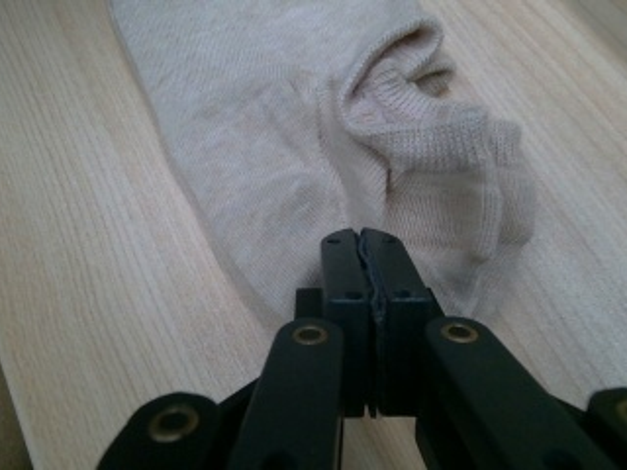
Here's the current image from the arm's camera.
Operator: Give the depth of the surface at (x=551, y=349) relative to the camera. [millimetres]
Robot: That's 104mm.
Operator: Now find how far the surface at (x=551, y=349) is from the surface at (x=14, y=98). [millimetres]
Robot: Approximately 183mm.
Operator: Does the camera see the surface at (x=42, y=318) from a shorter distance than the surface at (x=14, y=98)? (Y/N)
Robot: Y
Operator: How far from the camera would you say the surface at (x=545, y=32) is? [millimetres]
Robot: About 127mm.
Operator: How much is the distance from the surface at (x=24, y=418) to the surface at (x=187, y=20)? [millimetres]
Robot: Best guess: 132mm.
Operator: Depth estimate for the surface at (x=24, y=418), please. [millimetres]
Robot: Roughly 118mm from the viewpoint.
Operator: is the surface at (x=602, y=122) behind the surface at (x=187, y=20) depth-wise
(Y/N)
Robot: N
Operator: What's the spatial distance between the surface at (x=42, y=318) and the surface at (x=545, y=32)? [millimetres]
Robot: I get 172mm.
